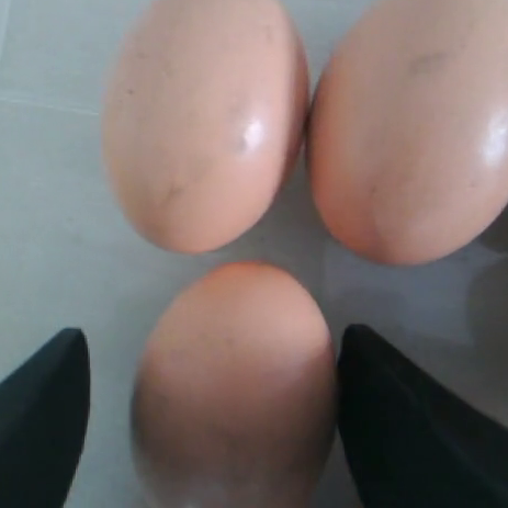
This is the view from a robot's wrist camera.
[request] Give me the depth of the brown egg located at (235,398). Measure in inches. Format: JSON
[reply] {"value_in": 3.8}
